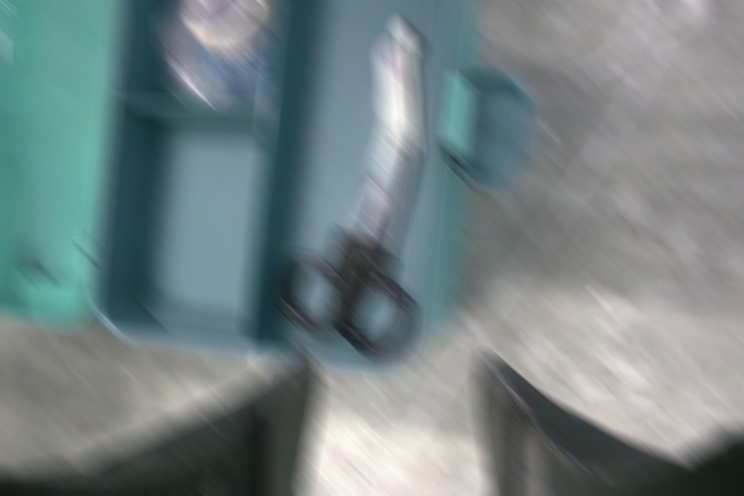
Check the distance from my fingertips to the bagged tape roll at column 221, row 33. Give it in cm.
approximately 17.8 centimetres
